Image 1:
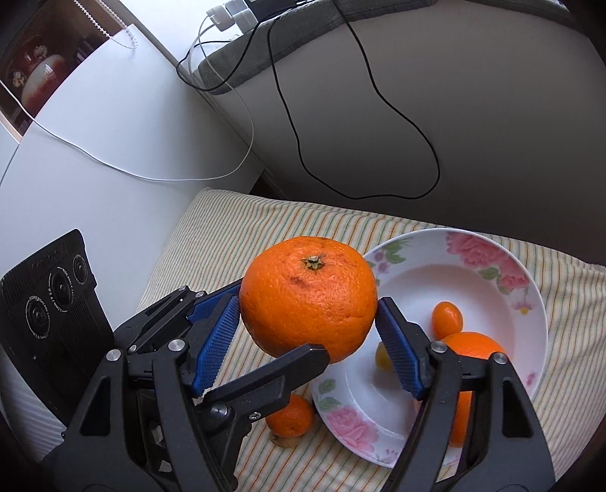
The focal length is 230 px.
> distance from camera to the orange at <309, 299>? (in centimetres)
It's roughly 9.7 cm from the lens.
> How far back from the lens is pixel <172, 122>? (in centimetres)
Approximately 36.3 cm.
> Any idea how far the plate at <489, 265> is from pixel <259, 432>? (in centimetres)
About 24.7 cm, straight-line.
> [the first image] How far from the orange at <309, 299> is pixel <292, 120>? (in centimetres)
It's about 35.9 cm.
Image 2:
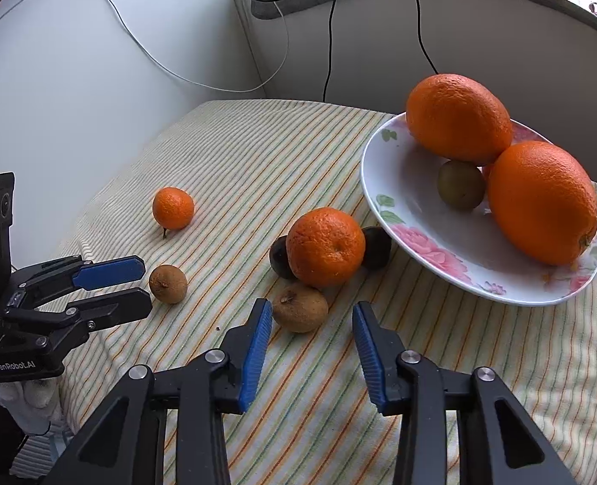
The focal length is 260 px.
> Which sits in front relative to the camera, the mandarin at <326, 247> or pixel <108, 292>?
Going with the mandarin at <326, 247>.
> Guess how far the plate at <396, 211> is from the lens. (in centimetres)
The camera is 13.2 cm from the plate at <396, 211>.
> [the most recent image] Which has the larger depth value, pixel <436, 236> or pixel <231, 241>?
The more distant is pixel <231, 241>.
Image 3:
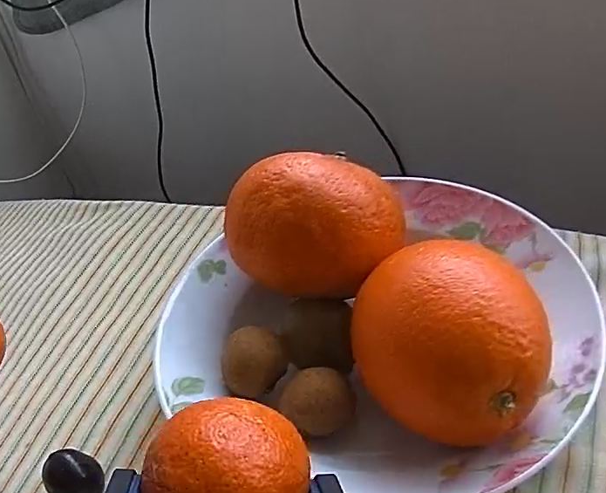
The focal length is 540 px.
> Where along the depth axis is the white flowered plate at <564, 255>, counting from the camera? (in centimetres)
Its depth is about 20.7 cm.
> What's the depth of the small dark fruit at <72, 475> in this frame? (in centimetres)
It's about 17.7 cm away.
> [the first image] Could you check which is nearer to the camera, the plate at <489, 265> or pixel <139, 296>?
The plate at <489, 265>, it seems.
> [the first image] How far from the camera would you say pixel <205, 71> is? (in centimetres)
Close to 31.5 cm.
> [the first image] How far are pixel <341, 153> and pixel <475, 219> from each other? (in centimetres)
Somewhere around 29.5 cm.
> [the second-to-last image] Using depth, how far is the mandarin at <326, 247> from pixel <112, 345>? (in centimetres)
Looks like 17.1 cm.
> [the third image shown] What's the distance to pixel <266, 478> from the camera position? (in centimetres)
Around 9.6 cm.
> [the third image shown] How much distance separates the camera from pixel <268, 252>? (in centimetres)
Roughly 19.6 cm from the viewpoint.
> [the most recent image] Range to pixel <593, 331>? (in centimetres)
Estimated at 17.4 cm.
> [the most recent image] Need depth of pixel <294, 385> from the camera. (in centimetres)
Close to 18.5 cm.
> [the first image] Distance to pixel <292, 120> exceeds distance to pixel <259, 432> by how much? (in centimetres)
20.5 cm more distance.
